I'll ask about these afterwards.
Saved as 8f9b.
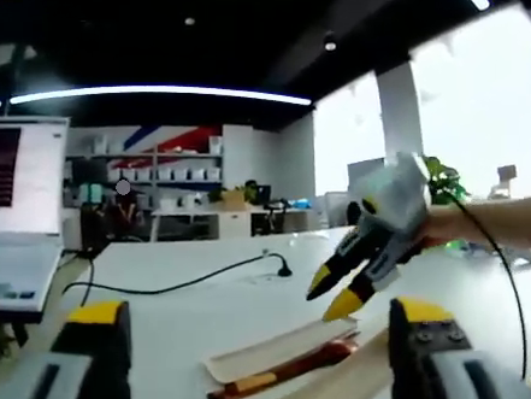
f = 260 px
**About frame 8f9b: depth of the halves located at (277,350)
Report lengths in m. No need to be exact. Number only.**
0.3

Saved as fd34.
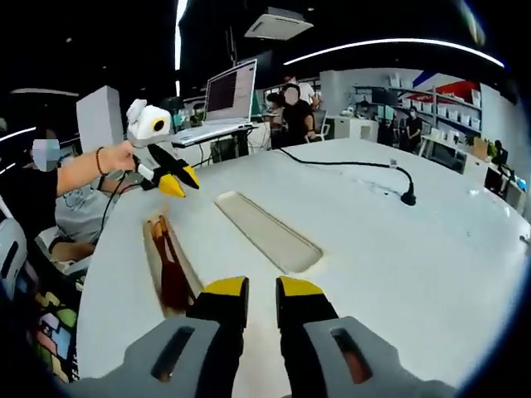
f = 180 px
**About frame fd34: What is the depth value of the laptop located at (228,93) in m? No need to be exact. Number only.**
0.6

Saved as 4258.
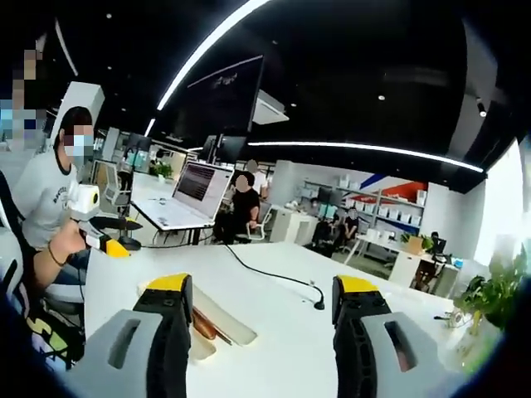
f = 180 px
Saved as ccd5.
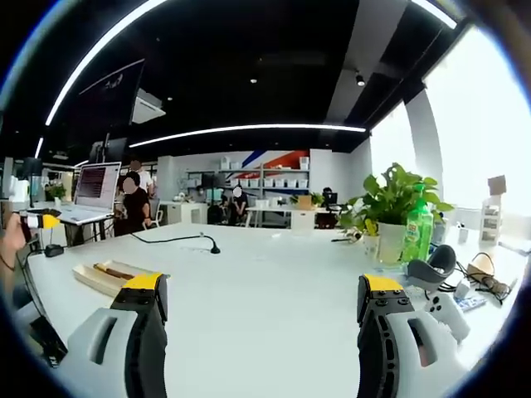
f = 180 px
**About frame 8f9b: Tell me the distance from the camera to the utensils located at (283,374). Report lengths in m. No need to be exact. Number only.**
0.2

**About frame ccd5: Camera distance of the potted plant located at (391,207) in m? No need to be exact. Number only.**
0.5

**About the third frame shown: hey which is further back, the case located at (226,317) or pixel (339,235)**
pixel (339,235)

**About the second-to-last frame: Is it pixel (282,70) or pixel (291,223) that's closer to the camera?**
pixel (282,70)

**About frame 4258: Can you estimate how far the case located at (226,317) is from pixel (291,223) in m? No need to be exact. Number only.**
3.1

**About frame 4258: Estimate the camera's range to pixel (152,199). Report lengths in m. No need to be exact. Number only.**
0.8

